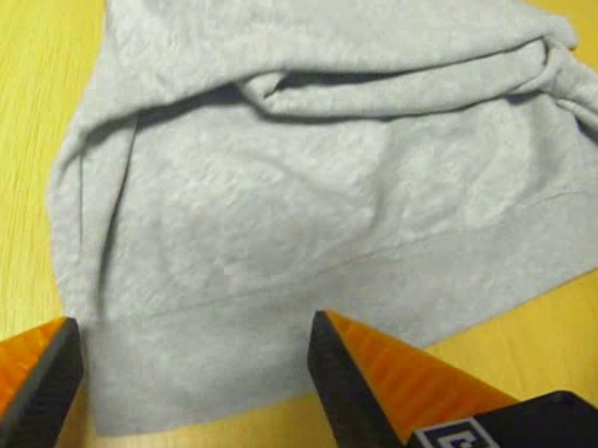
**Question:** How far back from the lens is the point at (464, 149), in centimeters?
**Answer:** 25.7

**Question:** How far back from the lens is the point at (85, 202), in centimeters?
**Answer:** 18.8

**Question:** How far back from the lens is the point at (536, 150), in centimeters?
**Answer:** 27.4

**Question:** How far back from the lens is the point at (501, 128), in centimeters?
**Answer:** 27.5

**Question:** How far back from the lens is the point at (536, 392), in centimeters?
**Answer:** 19.4

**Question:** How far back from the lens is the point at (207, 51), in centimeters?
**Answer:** 23.6

